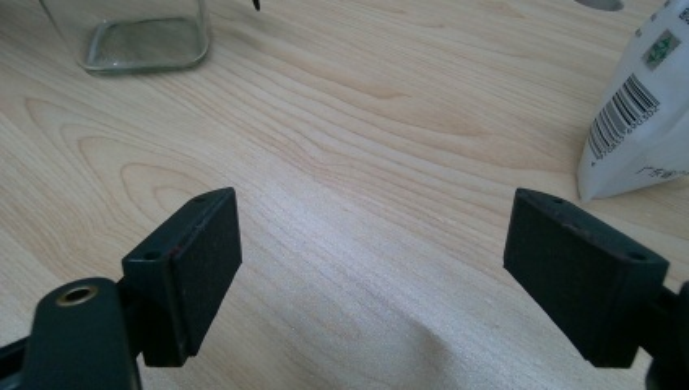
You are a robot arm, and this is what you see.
Give a pixel on a carton, and its distance along the optical axis in centimetres.
<642, 121>, 14.1 centimeters

Depth check: is the spot at pixel <189, 260> in front of the spot at pixel <488, 290> from the camera's point of view?
Yes

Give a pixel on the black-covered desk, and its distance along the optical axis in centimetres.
Not in view

